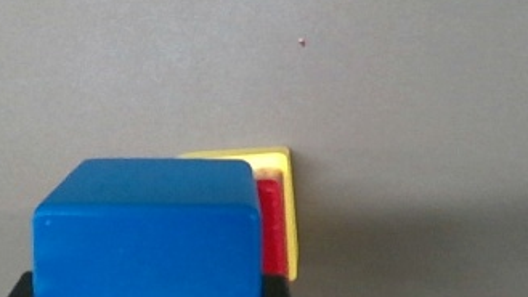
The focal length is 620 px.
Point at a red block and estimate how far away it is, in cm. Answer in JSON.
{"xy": [276, 228], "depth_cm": 20.8}
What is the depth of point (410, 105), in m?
0.28
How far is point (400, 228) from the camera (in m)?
0.28
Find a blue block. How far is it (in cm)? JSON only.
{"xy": [146, 286], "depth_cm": 13.5}
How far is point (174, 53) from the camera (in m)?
0.30
